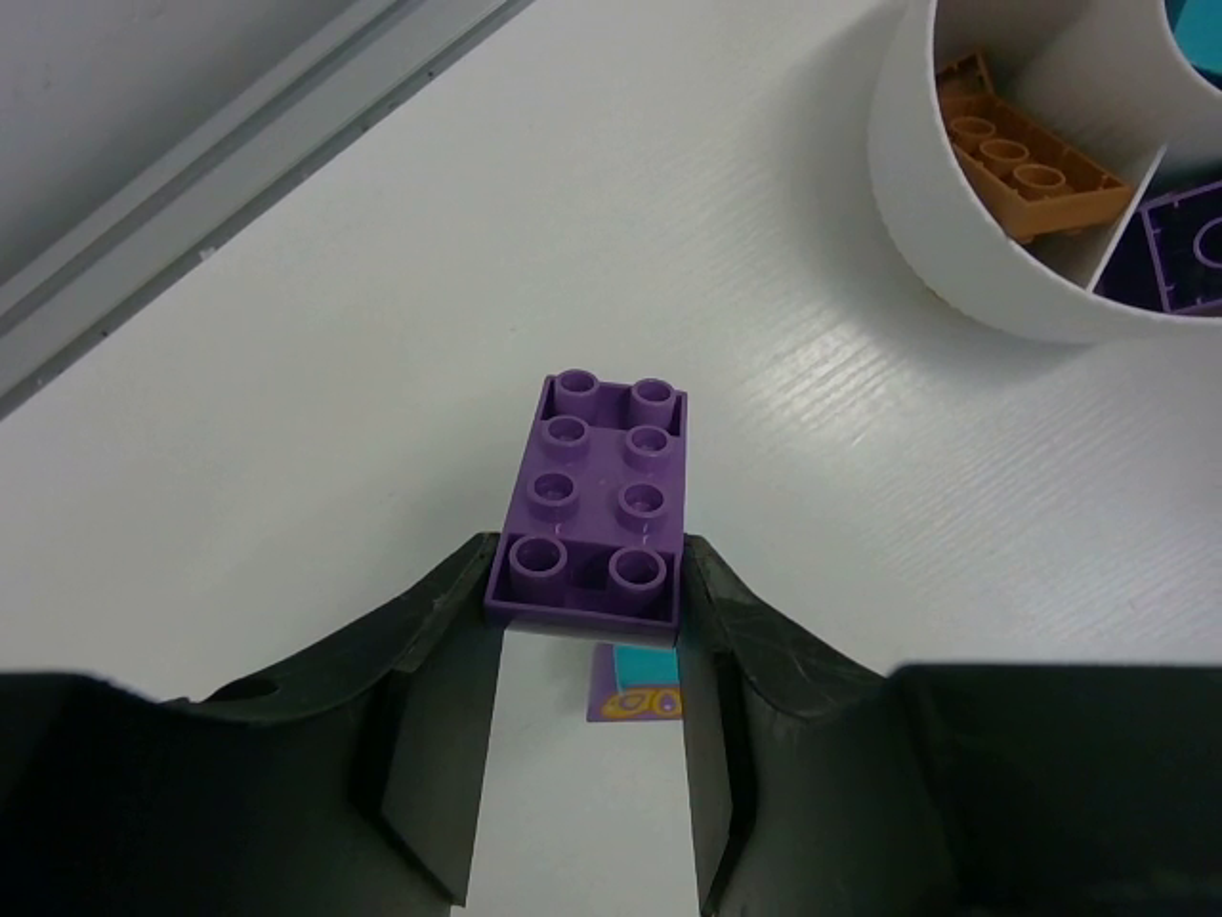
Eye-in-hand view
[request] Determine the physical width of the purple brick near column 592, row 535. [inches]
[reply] 1.2 in
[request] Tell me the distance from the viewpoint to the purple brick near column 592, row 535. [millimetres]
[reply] 126 mm
